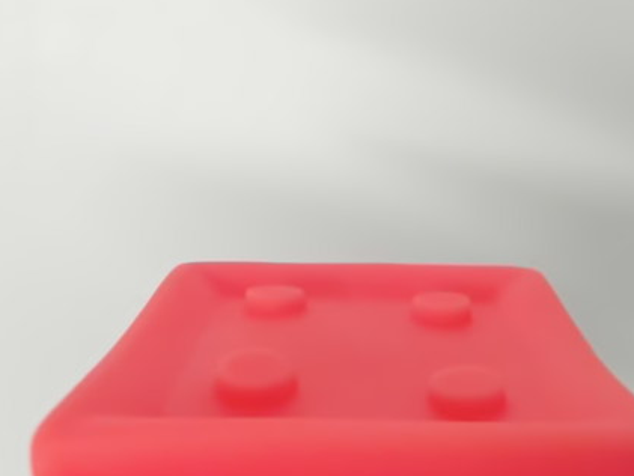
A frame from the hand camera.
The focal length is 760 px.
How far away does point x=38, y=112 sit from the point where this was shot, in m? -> 0.253 metres, roughly.
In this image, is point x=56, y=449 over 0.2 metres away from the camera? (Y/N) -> N
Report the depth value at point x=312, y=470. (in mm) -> Its depth is about 66 millimetres.
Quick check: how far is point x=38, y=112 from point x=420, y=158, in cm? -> Straight line: 12.3 centimetres.
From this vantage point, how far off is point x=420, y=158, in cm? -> Depth: 24.9 centimetres.
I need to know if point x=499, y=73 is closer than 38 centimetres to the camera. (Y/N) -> Y
